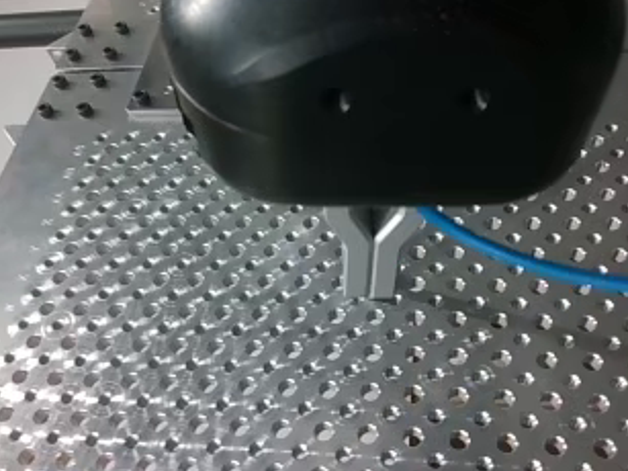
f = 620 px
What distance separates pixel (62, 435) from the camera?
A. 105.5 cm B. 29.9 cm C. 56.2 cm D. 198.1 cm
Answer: B
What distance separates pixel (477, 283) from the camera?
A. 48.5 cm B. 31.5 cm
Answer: B
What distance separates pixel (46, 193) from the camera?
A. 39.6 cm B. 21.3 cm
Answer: A
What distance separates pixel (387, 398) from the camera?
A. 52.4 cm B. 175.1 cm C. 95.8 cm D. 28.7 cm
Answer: D
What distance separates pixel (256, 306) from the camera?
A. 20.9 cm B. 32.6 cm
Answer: B
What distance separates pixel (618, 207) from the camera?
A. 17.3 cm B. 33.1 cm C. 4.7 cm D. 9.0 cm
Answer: B
